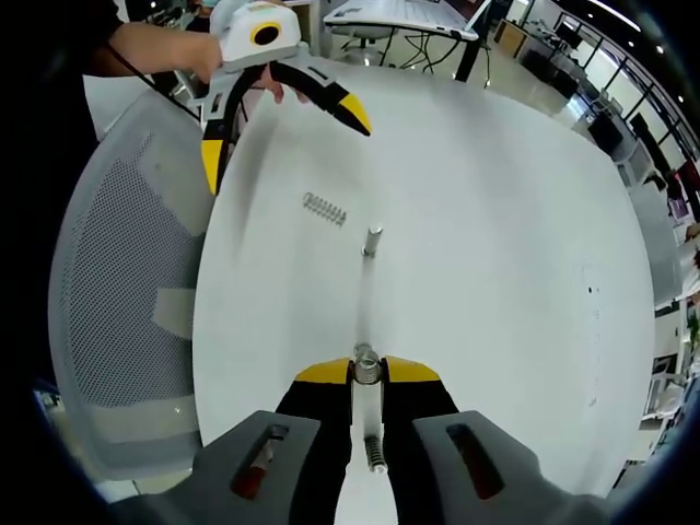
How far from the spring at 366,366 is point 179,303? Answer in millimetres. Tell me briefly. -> 244 mm or so.
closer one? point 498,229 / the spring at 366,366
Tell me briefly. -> the spring at 366,366
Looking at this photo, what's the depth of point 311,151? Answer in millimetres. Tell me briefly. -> Estimated at 280 mm.
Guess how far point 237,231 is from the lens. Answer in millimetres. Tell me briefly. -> 239 mm, roughly.
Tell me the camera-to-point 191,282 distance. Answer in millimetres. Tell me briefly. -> Looks like 235 mm.
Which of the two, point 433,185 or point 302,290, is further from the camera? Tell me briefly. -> Looks like point 433,185.
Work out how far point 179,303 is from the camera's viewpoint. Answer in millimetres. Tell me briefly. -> Approximately 216 mm.
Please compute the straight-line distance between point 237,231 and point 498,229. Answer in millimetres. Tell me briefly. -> Approximately 321 mm.
